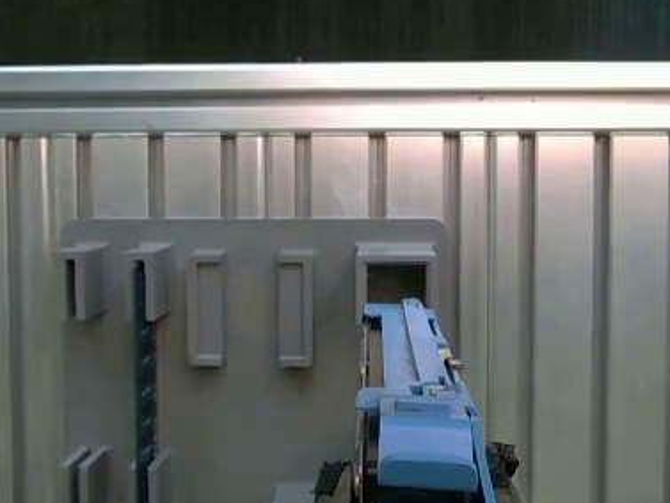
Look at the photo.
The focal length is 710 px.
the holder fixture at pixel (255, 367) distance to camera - 38 cm.
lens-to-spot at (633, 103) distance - 36 cm.
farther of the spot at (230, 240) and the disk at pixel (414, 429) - The spot at (230, 240).
